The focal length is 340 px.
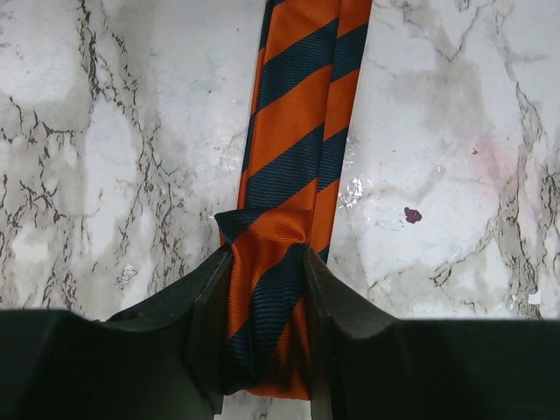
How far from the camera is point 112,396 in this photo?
40 mm

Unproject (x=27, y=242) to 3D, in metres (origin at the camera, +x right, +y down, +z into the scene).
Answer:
(-0.117, 0.013, 0.156)

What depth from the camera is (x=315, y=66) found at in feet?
0.556

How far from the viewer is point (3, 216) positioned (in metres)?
0.156

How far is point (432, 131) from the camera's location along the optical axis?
17.9 cm

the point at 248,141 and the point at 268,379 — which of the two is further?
the point at 248,141

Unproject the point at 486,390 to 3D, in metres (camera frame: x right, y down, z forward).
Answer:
(0.018, 0.015, 0.030)

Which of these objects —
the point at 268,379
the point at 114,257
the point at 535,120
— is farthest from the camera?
the point at 535,120

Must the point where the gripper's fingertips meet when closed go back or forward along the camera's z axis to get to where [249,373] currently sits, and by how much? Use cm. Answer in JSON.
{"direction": "back", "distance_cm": 2.8}

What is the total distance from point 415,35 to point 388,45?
1.7cm

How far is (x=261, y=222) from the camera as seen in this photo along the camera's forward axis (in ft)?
0.476

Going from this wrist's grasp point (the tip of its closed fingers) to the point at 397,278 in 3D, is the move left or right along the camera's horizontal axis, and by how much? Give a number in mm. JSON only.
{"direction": "right", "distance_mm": 63}

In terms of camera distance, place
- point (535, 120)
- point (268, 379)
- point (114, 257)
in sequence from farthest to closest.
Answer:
point (535, 120) > point (114, 257) > point (268, 379)

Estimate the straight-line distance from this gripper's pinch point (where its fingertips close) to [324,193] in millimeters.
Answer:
43

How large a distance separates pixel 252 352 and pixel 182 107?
0.390 ft

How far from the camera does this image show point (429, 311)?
0.552 ft

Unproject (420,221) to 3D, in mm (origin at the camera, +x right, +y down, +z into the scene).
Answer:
(70, 4, 173)

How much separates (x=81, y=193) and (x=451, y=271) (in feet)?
0.605

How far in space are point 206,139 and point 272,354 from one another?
0.104m

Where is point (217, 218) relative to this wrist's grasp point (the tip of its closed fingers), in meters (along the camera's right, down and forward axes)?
(-0.022, -0.017, 0.003)

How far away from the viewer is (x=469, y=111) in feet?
0.598

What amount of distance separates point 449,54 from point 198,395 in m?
0.202

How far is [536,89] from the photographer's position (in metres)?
0.187

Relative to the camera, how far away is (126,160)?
164 millimetres

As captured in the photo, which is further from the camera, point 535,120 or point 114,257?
point 535,120

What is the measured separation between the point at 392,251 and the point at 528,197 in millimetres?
81
